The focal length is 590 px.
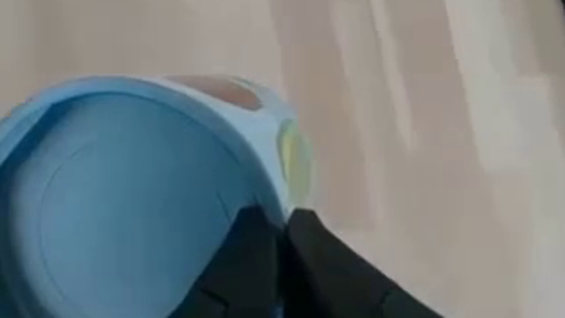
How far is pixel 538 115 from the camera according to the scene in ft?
1.612

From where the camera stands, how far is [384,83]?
1.548ft

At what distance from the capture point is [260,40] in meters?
0.457

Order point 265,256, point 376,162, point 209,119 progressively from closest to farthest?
point 265,256
point 209,119
point 376,162

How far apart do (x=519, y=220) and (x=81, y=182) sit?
0.430 meters

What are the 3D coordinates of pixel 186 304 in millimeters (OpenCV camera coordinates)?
(-11, 17, 67)

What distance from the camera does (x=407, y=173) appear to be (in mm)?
468

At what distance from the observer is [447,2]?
0.487 meters

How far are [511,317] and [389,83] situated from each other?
0.663 feet

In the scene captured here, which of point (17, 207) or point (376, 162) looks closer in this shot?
point (17, 207)

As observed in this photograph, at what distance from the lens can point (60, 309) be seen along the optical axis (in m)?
0.118

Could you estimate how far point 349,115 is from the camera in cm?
46.4

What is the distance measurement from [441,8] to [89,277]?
431 mm

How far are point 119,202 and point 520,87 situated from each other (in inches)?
17.38

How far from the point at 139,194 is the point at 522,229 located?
425 millimetres

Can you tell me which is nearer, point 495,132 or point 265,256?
point 265,256

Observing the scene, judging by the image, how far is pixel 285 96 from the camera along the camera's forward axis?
45.7 cm

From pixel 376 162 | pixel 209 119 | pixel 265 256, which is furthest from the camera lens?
pixel 376 162

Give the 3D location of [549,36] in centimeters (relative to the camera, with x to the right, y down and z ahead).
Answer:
(21.6, -10.1, 49.9)

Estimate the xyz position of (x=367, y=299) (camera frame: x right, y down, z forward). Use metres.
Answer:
(0.010, 0.017, 0.072)

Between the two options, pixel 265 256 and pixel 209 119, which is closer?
pixel 265 256

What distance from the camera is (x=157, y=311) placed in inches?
4.61
